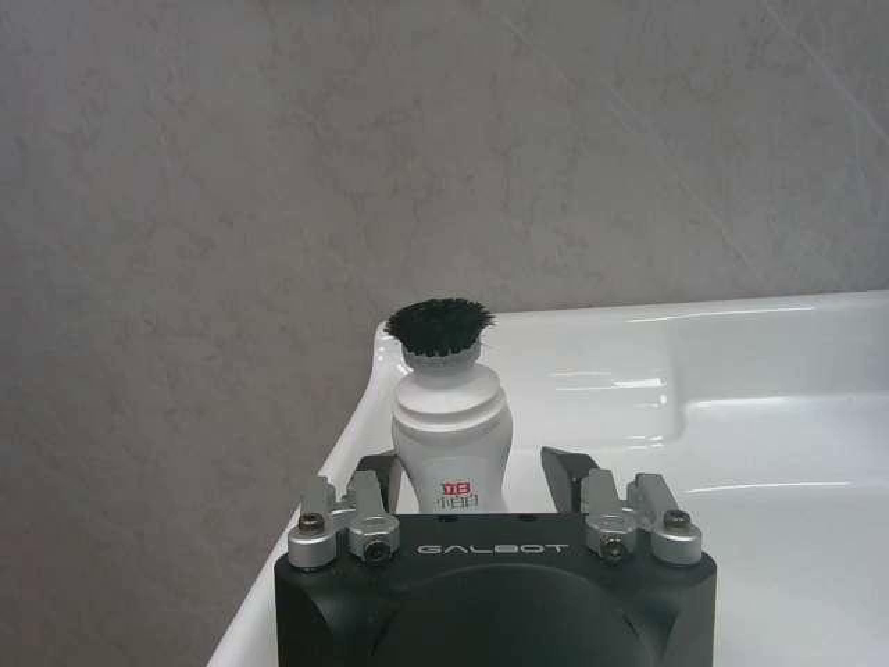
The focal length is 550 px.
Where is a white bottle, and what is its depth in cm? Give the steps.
Pixel: (452, 420)
Edges: (392, 427), (511, 427)
Span in pixels = 511 − 392 = 119 px
Real span ≈ 4.0 cm
Distance = focal length × real span / span in pixels = 550 × 4.0 / 119 = 18.5 cm
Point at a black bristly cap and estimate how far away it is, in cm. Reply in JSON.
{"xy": [436, 327], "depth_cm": 17.1}
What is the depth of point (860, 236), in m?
0.36
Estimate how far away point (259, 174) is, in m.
0.39
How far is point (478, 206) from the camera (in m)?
0.39
